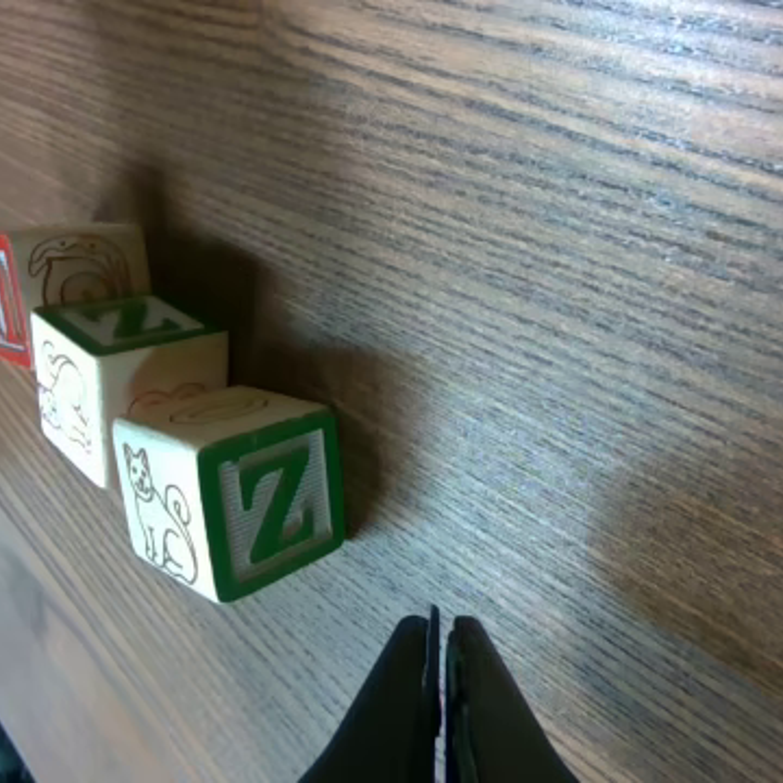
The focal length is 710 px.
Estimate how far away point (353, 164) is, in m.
0.117
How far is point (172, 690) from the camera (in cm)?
22.4
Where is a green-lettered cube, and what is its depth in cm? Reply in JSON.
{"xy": [227, 460], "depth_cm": 11.9}
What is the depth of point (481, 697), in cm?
6.9
